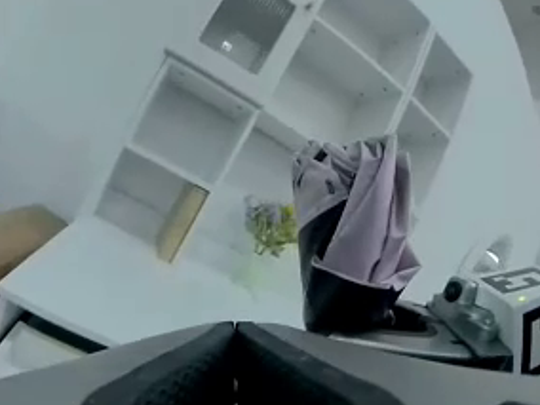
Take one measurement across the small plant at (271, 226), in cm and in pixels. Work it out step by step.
Actual span ≈ 18.1 cm
Opposite edges: (271, 202), (271, 253)
Span in pixels = 253 - 202 = 51 px
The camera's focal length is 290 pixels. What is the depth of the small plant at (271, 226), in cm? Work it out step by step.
Depth = focal length · actual span / span in pixels = 290 · 18.1 / 51 = 102.9 cm
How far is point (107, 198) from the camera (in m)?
0.96
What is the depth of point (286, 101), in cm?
105.3
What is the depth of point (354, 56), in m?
0.86
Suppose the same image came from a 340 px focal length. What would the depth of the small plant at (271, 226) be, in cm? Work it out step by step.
Depth = focal length · actual span / span in pixels = 340 · 18.1 / 51 = 120.7 cm
